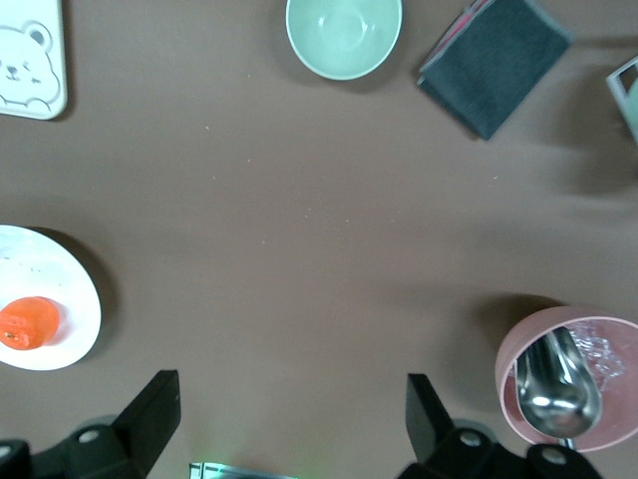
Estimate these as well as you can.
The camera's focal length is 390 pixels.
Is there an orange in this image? yes
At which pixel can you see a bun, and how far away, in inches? This image doesn't seem to have a bun in it.
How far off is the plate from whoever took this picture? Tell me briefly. Somewhere near 22.5 inches.
